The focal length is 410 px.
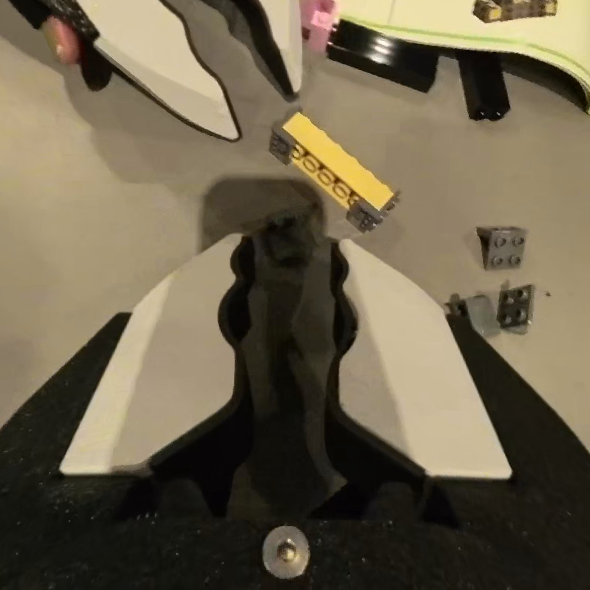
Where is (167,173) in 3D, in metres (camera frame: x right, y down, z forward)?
(-0.050, -0.048, 0.156)

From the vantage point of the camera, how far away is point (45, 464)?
64mm

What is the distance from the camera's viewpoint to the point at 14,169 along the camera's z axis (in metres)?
0.147

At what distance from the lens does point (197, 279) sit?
10.4 cm

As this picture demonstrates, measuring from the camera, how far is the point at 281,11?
135 millimetres

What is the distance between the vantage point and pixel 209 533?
53 mm

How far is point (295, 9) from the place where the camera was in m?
0.140

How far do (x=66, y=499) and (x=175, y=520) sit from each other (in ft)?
0.060

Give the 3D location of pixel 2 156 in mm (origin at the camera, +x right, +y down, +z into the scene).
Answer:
(-109, -52, 147)

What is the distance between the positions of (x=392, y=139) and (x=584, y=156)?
0.308 ft

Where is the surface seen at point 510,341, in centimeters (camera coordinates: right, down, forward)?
(8.7, 1.8, 16.5)

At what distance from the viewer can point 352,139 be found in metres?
0.171

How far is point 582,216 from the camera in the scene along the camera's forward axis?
18.1 cm

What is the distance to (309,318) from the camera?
154 mm
